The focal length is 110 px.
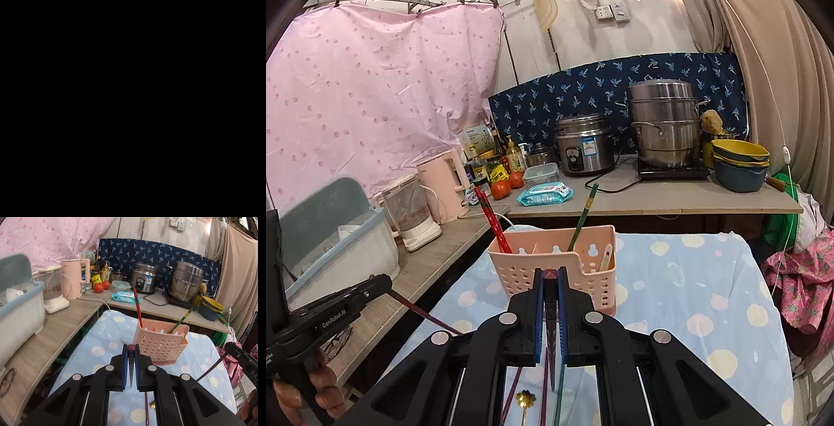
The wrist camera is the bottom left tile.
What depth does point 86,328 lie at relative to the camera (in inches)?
19.70

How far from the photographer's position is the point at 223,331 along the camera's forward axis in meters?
0.628

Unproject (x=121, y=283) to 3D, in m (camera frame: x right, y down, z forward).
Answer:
(-0.063, -0.335, 0.895)

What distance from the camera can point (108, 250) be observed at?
3.354 feet

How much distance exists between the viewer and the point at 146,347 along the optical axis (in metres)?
0.315

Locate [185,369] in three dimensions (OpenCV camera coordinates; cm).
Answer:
(22.0, 19.1, 35.0)

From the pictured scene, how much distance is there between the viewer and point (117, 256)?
3.458ft

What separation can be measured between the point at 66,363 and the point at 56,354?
4.8cm

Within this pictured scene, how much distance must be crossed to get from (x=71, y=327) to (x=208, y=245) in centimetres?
157.4

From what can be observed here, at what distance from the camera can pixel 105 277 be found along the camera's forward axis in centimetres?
98.9

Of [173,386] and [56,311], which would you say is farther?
[56,311]

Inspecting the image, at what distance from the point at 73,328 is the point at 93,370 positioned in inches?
7.41

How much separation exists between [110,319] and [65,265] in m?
0.416

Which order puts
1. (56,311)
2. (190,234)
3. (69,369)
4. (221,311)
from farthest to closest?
(190,234)
(221,311)
(56,311)
(69,369)

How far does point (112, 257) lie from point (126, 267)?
0.202 meters

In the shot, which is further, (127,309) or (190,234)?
(190,234)

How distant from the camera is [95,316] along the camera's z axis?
1.969 feet

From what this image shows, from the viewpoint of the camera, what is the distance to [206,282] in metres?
0.920

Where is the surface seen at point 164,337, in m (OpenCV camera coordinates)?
(0.100, 0.045, 0.292)

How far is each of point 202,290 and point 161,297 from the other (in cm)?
42.9

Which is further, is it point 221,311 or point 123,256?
point 123,256

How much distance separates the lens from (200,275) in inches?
26.16

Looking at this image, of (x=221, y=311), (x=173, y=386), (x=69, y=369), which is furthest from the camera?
(x=221, y=311)
